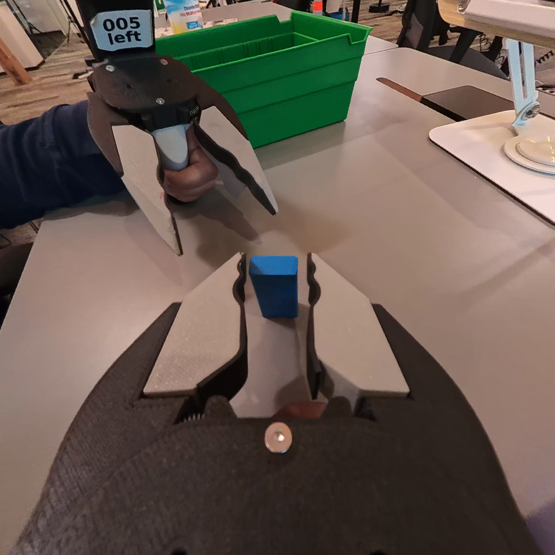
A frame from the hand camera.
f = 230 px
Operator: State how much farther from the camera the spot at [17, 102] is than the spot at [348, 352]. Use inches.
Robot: 114.8
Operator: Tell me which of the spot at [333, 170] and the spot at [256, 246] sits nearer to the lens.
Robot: spot at [256, 246]
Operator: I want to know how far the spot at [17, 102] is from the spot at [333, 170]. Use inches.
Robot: 190.2
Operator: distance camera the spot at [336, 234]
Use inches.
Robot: 9.3
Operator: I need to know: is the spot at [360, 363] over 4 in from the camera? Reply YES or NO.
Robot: NO.
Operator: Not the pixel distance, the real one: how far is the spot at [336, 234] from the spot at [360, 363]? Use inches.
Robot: 7.2
